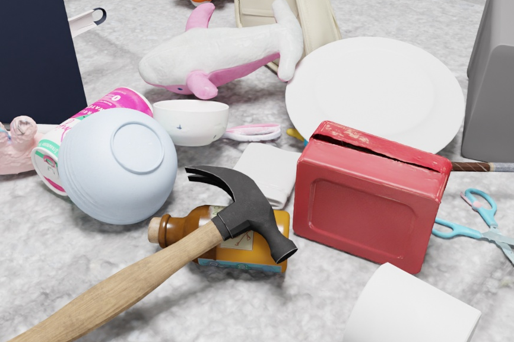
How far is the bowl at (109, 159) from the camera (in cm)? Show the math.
Edge pixels: (57, 166), (177, 166)
True size ~ 14.6 cm
Size in pixels = 177 - 57 = 120 px
Focal length ~ 540 px
Distance = focal length * true size / size in pixels = 540 * 14.6 / 120 = 65.7 cm
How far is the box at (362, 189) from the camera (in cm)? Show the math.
Edge pixels: (295, 172), (436, 217)
True size ~ 16.7 cm
Size in pixels = sqrt((436 - 295)**2 + (217 - 172)**2) = 148 px
Distance = focal length * true size / size in pixels = 540 * 16.7 / 148 = 60.9 cm
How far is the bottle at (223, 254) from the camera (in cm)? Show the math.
Edge pixels: (148, 226), (288, 237)
True size ~ 15.8 cm
Size in pixels = sqrt((288 - 148)**2 + (237 - 226)**2) = 140 px
Distance = focal length * true size / size in pixels = 540 * 15.8 / 140 = 60.9 cm
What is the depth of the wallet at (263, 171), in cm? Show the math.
Edge pixels: (233, 168), (294, 184)
True size ~ 8.4 cm
Size in pixels = sqrt((294 - 233)**2 + (184 - 168)**2) = 63 px
Distance = focal length * true size / size in pixels = 540 * 8.4 / 63 = 72.0 cm
